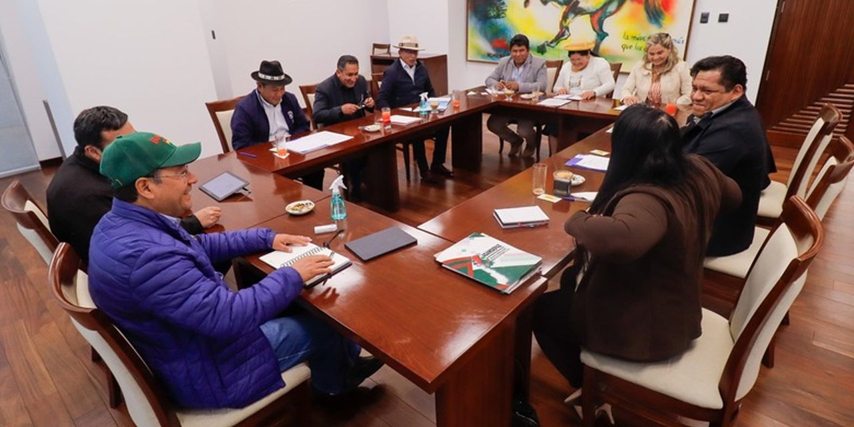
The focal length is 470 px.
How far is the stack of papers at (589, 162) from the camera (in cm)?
238.3
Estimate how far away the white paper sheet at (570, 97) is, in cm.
391.6
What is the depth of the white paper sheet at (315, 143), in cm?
285.9
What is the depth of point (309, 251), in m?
1.530
